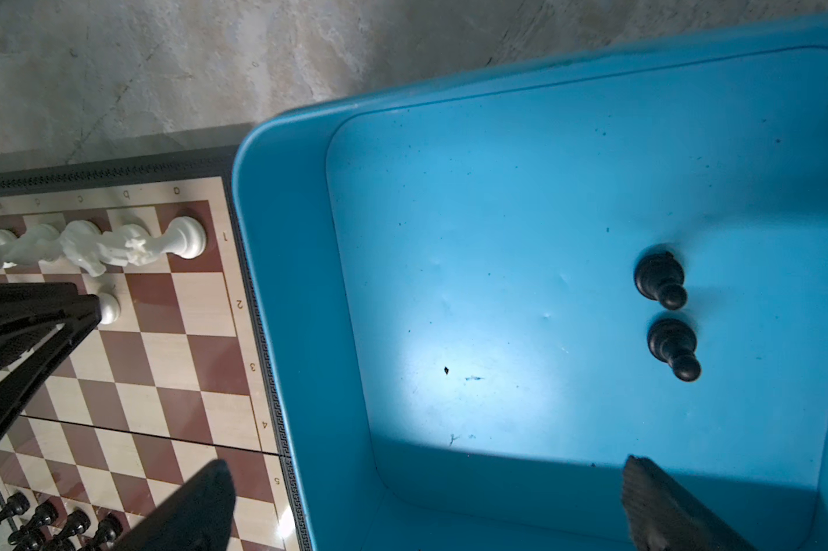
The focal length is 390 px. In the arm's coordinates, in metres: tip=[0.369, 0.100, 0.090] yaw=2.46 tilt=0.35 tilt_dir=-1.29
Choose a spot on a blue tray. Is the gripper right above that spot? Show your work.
Blue tray: pixel (454, 212)
Where the gripper would land: (475, 330)
Gap right in the picture ≈ -0.010 m
Gap up in the picture ≈ 0.047 m
Picture right, in the arm's axes = (cos(yaw), sin(yaw)) = (cos(2.46), sin(2.46)) = (-0.777, 0.630)
Picture up, in the arm's axes = (-sin(yaw), cos(yaw)) = (-0.630, -0.777)
Move = gap right · picture right + gap up · picture up = -0.010 · (-0.777, 0.630) + 0.047 · (-0.630, -0.777) = (-0.022, -0.043) m
Goal = tip + move = (0.369, 0.100) + (-0.022, -0.043) = (0.347, 0.057) m
Distance to move = √((-0.022)² + (-0.043)²) = 0.048 m
Lined up (within 0.02 m)? 0.048 ≥ 0.02, so no
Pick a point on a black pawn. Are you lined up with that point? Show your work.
Black pawn: pixel (16, 505)
Where the gripper would land: (475, 330)
Gap right in the picture ≈ -0.333 m
Gap up in the picture ≈ -0.169 m
Picture right, in the arm's axes = (cos(yaw), sin(yaw)) = (cos(2.46), sin(2.46)) = (-0.777, 0.630)
Picture up, in the arm's axes = (-sin(yaw), cos(yaw)) = (-0.630, -0.777)
Move = gap right · picture right + gap up · picture up = -0.333 · (-0.777, 0.630) + (-0.169) · (-0.630, -0.777) = (0.365, -0.078) m
Goal = tip + move = (0.369, 0.100) + (0.365, -0.078) = (0.734, 0.022) m
Distance to move = √(0.365² + (-0.078)²) = 0.373 m
Lined up (within 0.02 m)? 0.373 ≥ 0.02, so no
